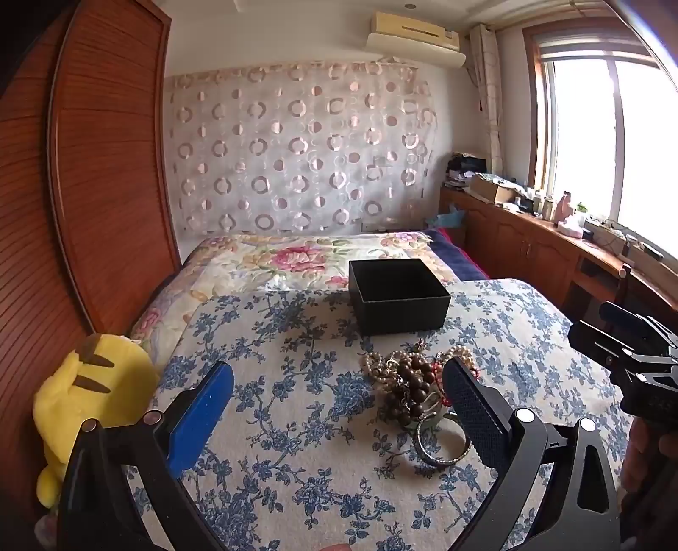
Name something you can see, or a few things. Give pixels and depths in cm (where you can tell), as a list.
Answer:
- cluttered wooden cabinet (530, 228): 123.1 cm
- flowered bedspread (297, 258): 127.9 cm
- blue-flowered cloth (297, 403): 25.8 cm
- silver bangle (441, 443)
- yellow plush toy (85, 407)
- wooden wardrobe (98, 169)

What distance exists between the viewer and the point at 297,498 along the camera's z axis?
165 mm

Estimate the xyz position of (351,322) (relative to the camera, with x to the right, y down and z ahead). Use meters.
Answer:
(0.019, 0.050, 0.379)

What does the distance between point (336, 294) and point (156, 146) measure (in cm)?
117.8

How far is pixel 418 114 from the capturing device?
1793mm

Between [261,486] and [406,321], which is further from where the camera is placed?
[406,321]

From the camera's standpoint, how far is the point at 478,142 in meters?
1.89

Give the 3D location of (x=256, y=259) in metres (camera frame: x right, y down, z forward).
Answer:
(-0.416, -0.145, 1.264)

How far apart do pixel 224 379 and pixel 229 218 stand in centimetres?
221.0

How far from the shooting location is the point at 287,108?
166.4cm

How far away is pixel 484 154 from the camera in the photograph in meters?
1.82

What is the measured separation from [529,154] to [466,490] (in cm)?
223.7

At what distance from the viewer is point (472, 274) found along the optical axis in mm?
1126

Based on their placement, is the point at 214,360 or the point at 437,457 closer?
the point at 437,457

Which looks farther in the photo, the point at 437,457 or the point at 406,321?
the point at 406,321

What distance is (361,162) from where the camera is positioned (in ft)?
6.47

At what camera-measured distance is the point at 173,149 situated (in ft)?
5.33

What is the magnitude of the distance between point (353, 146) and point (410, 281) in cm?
184.2
